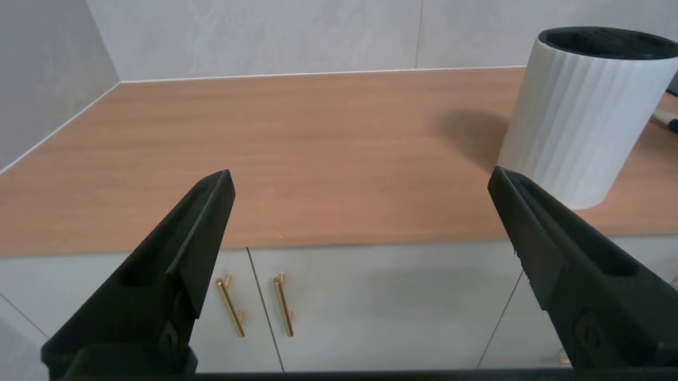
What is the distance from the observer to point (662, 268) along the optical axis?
549 mm

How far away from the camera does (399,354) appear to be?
2.315 feet

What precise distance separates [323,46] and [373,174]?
482 mm

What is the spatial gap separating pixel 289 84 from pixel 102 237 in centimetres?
56.1

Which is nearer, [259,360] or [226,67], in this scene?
[259,360]

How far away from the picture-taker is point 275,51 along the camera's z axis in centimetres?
87.5

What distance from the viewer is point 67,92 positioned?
73.7cm

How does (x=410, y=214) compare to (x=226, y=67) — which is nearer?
(x=410, y=214)

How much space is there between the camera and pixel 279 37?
0.85 m

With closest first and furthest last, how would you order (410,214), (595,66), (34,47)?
1. (595,66)
2. (410,214)
3. (34,47)

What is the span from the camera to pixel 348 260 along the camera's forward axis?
48.2 cm

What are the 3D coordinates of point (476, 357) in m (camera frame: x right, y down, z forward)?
(0.297, 0.349, 0.732)

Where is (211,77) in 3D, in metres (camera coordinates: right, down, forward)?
(-0.334, -0.309, 0.914)

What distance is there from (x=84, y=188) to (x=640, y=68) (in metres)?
0.75

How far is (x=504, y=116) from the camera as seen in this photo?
687mm

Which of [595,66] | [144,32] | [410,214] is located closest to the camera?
[595,66]

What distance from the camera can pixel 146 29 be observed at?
831 millimetres

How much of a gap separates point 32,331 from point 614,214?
92.8cm

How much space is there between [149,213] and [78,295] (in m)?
0.18

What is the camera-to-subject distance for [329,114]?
2.345 ft

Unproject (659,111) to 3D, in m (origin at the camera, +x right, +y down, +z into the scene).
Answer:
(0.654, -0.168, 0.692)

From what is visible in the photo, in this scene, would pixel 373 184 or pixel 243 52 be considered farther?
pixel 243 52

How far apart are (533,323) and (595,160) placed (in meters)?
0.37
